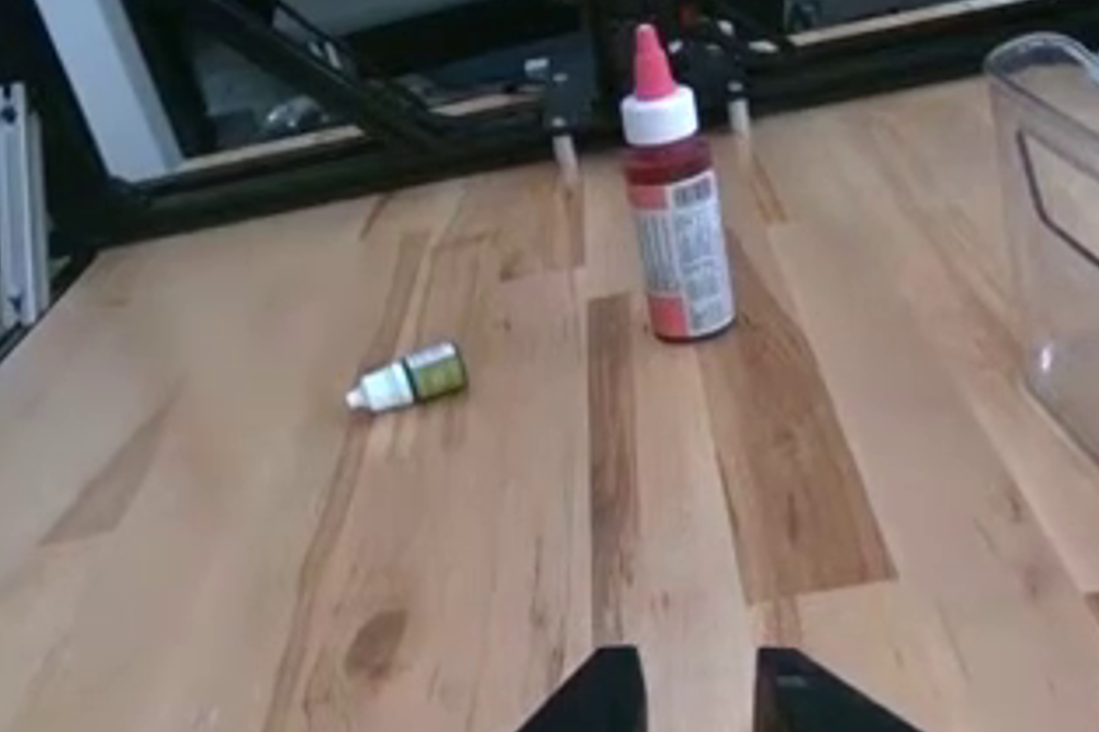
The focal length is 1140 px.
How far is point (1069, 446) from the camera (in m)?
0.356
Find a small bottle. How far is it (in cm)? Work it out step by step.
Location: (670, 159)
Edge pixels: (646, 25), (695, 336)
Span in the image = √((695 - 646)² + (336 - 25)²) = 315 px
Real span ≈ 11.9 cm
Distance = focal length · real span / span in the image = 1140 · 11.9 / 315 = 43.1 cm
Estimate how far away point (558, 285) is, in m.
0.542
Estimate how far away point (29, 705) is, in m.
0.350
